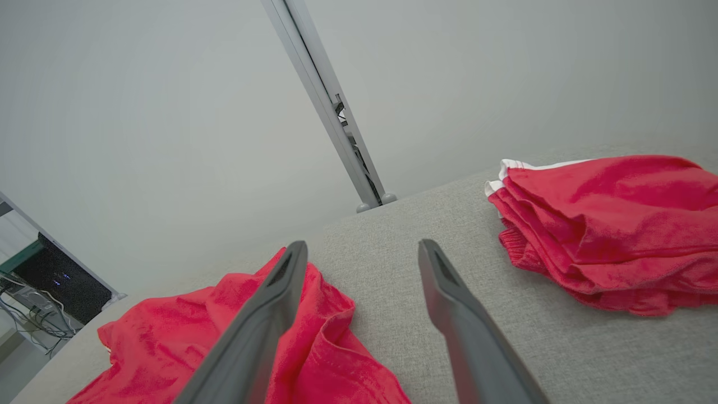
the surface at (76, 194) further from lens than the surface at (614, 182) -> Yes
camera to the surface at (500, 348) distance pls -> 0.063 meters
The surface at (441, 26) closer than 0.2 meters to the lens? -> No
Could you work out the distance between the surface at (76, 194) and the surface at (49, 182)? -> 0.077 meters
